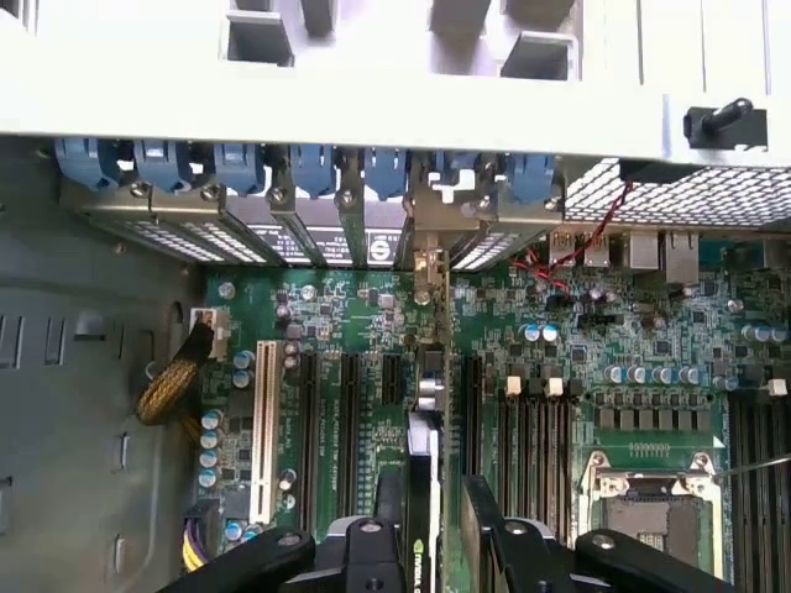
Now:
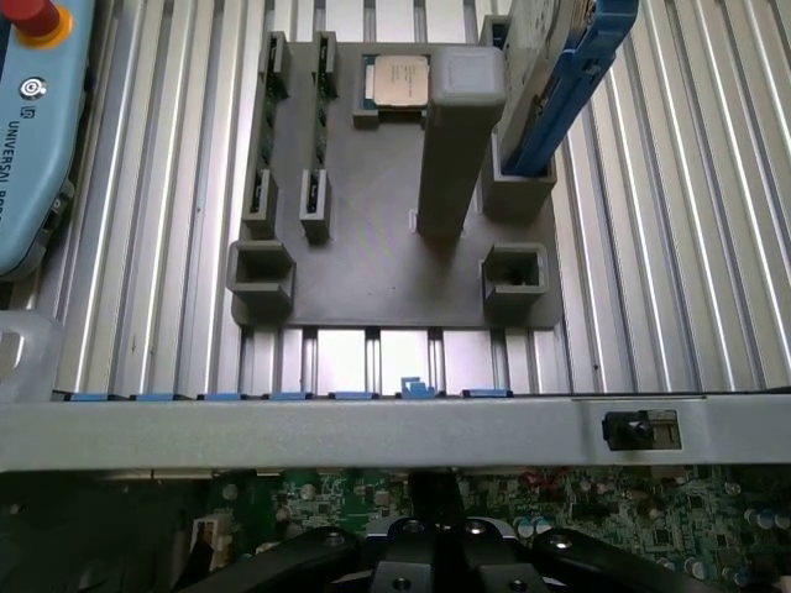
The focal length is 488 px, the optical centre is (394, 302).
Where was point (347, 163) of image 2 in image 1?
out of view
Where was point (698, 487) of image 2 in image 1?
[703, 303]
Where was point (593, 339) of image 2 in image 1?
hidden
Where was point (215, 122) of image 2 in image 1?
out of view
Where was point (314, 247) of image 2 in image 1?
[315, 38]
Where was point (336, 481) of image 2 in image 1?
[339, 283]
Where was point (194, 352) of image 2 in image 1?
hidden
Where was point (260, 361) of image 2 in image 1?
hidden
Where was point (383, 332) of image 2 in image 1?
hidden
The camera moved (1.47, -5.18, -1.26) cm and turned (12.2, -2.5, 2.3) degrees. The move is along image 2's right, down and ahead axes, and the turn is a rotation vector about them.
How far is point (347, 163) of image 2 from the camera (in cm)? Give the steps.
In image 1: out of view, so can't triangulate
Estimated depth: about 33.5 cm
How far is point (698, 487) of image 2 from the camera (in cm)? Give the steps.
In image 1: (703, 303)
Lens distortion: small
With the camera's turn undone = (703, 303) rotated by (-12.2, 2.5, -2.3) degrees = (743, 396)
Shift in y = 396 - 487 = -91 px
Pixels from centre = 396 - 302 = 94 px
Depth = (focal length * move down - pixels from centre * move ahead) / shift = (488 * (-5.18) - 94 * (-1.26)) / (-91) = (-2527.84 - (-118.44)) / (-91) = -2409.4 / (-91) = 26.5 cm
